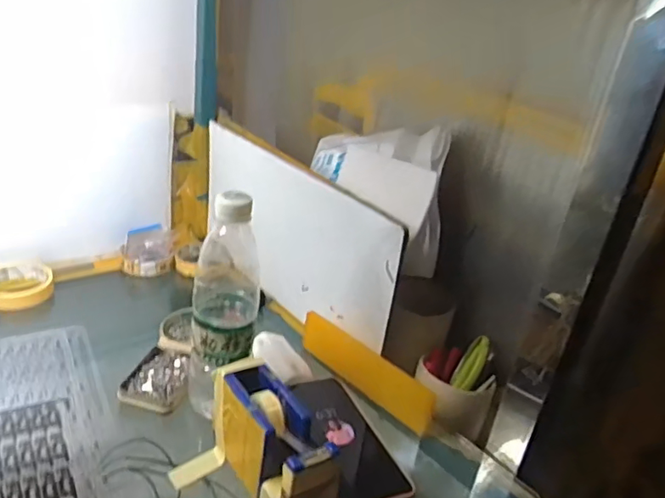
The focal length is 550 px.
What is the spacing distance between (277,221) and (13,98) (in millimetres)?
458

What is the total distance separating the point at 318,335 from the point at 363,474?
0.198 metres

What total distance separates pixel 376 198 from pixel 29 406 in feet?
1.466

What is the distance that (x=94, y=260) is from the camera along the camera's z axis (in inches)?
31.61

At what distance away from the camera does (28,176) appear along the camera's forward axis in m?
0.820

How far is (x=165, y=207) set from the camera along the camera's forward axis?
0.875 metres

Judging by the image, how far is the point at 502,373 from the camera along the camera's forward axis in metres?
0.623

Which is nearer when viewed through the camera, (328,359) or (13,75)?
(328,359)

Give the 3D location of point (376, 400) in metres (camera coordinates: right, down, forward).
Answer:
(0.046, 0.165, 0.599)

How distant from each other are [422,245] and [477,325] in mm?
115

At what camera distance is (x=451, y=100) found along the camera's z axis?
26.33 inches

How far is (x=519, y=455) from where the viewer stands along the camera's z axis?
1.763 ft

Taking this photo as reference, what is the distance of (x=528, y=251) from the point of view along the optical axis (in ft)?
1.938

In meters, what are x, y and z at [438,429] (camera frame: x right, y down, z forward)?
(0.108, 0.188, 0.579)

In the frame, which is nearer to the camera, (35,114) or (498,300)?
(498,300)

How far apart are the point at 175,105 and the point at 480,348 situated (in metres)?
0.573

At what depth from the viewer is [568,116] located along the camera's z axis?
0.527 meters

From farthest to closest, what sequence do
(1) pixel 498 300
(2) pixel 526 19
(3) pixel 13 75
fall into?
(3) pixel 13 75 > (1) pixel 498 300 > (2) pixel 526 19

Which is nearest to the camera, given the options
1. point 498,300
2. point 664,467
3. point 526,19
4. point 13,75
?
point 526,19

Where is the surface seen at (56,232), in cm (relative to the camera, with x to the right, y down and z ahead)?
(-44.2, -2.6, 83.7)

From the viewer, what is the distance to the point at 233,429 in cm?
46.5

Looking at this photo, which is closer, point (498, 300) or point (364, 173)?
point (498, 300)

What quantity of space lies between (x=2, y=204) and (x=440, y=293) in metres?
0.665
